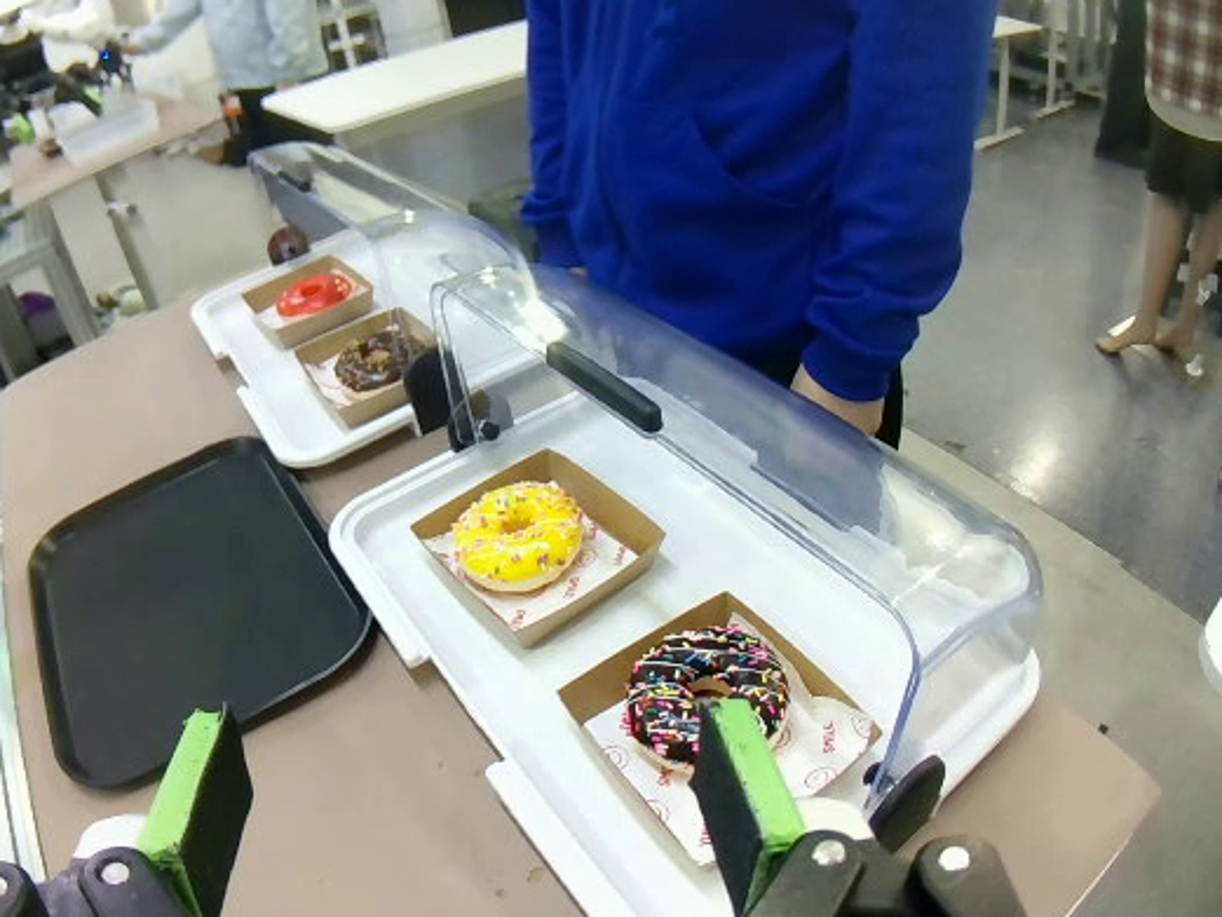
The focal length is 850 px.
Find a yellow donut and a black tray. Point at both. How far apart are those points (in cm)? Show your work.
Yellow donut: pixel (519, 533), depth ≈ 59.2 cm
Black tray: pixel (191, 592), depth ≈ 65.0 cm
Gap across the image ≈ 27.4 cm
Depth gap = 65.0 − 59.2 = 5.8 cm
Distance = √(gap across the image² + depth gap²) = √(27.4² + 5.8²) = 28.0 cm
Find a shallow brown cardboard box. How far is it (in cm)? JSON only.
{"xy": [603, 507], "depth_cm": 60.9}
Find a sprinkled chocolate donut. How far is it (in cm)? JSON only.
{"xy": [728, 662], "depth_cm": 46.8}
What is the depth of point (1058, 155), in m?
3.262
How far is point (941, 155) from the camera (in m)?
0.488
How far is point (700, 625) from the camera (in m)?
0.510
